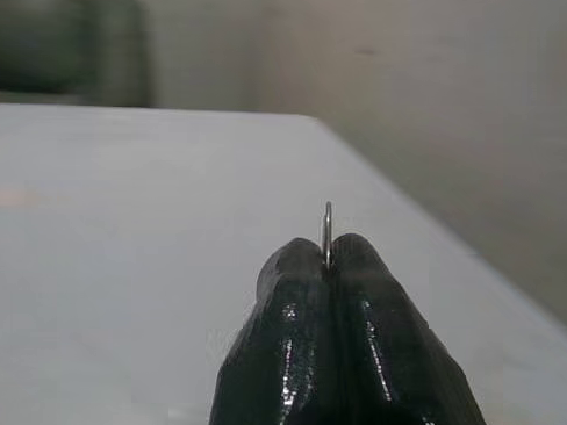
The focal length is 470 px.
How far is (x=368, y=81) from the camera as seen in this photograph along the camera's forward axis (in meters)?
0.834

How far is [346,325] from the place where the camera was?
68 millimetres

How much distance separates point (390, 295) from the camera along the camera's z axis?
0.234ft

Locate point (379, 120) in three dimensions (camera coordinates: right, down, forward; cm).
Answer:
(16.3, -15.7, 81.2)

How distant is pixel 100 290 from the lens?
0.280 metres

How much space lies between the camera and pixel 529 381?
246 mm

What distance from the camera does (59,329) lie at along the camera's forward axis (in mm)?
245

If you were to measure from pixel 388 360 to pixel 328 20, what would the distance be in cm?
100.8

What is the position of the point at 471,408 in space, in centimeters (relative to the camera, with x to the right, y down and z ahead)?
(2.5, 2.6, 6.1)

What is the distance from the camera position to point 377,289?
7.2cm

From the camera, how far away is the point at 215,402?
63mm

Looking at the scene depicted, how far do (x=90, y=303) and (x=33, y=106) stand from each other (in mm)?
696

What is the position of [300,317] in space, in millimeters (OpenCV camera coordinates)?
(2, 15, 66)

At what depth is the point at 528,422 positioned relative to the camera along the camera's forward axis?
0.718ft

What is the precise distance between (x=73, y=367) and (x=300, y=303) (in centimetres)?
19.2
